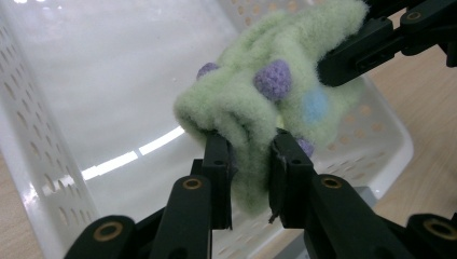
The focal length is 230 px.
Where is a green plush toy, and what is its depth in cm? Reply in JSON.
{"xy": [269, 103], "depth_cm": 9.2}
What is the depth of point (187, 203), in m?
0.061
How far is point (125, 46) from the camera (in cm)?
20.7
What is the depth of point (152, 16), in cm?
23.0
